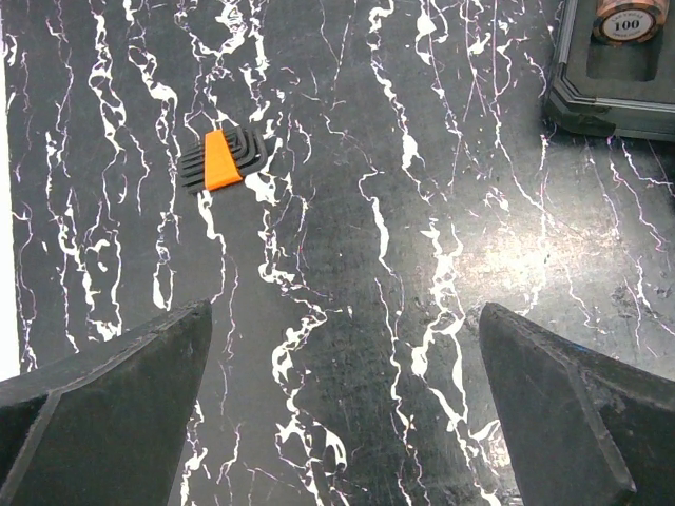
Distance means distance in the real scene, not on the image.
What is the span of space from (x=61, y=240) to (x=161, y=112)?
5.97 inches

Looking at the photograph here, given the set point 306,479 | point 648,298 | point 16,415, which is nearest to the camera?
point 16,415

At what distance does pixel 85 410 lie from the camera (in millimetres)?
81

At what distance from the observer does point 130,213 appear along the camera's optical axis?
41.4 cm

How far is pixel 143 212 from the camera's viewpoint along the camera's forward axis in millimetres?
411

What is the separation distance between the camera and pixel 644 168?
0.314m

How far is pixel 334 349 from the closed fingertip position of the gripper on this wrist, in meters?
0.205

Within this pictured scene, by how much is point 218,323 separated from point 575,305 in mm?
270

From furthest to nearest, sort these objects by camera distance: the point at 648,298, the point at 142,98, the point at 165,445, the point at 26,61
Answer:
the point at 26,61, the point at 142,98, the point at 648,298, the point at 165,445

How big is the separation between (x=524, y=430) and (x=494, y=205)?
0.249 meters

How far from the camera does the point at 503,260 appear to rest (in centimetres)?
32.7

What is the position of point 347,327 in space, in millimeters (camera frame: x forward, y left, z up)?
(347, -8, -57)

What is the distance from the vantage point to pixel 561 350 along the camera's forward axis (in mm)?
98

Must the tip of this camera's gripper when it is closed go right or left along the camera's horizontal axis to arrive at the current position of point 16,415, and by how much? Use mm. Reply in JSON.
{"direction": "left", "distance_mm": 47}

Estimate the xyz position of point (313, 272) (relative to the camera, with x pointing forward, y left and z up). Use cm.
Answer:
(36.2, 1.8, -1.5)

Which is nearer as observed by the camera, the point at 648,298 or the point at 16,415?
the point at 16,415

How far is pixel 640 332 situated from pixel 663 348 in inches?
0.66

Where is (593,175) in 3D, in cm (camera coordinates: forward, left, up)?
(32.2, -18.5, 5.6)

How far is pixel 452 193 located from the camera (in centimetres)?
34.5

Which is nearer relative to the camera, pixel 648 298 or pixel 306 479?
pixel 648 298

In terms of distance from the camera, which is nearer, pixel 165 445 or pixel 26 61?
pixel 165 445

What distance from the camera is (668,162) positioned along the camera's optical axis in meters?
0.311

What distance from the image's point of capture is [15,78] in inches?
18.85

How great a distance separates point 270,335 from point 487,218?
7.46 inches

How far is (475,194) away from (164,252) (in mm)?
264

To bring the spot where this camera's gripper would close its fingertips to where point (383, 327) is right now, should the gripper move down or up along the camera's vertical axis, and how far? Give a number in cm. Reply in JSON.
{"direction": "down", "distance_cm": 3.6}

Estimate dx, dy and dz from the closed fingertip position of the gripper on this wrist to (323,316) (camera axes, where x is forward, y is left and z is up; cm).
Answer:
(20.4, 1.3, -3.0)
